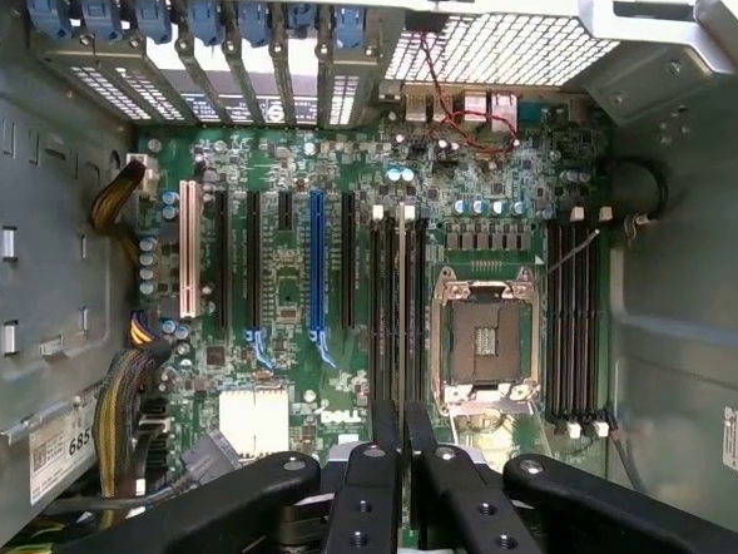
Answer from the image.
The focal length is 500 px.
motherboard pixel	[286, 283]
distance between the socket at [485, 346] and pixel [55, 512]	0.27 meters
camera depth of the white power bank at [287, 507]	can't see any white power bank
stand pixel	can't see any stand
